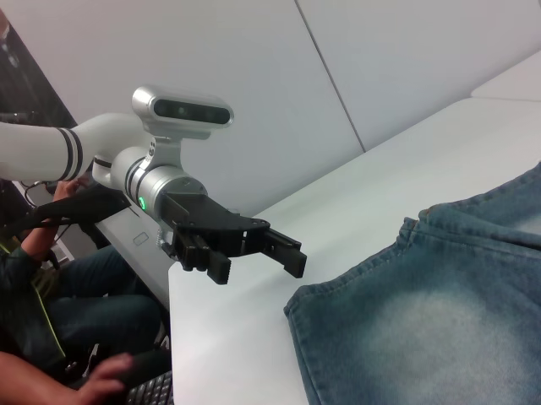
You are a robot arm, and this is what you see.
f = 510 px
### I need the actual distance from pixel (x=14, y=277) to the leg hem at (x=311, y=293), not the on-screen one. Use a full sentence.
distance from pixel (x=14, y=277) to the leg hem at (x=311, y=293) is roughly 110.2 cm

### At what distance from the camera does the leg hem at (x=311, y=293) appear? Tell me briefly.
The depth at the leg hem at (x=311, y=293) is 53.6 cm.

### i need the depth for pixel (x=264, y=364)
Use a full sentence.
The distance from the camera to pixel (x=264, y=364) comes out to 48.6 cm.

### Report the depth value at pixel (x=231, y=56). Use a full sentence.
The distance from the camera to pixel (x=231, y=56) comes out to 80.9 cm.

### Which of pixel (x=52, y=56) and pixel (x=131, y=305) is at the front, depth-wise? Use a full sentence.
Of pixel (x=52, y=56) and pixel (x=131, y=305), the shallower in depth is pixel (x=52, y=56).

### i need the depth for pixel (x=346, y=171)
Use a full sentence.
The estimated depth of pixel (x=346, y=171) from the camera is 85.6 cm.

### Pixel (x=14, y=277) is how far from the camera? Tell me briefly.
Pixel (x=14, y=277) is at a depth of 136.1 cm.

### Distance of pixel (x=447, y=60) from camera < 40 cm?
no

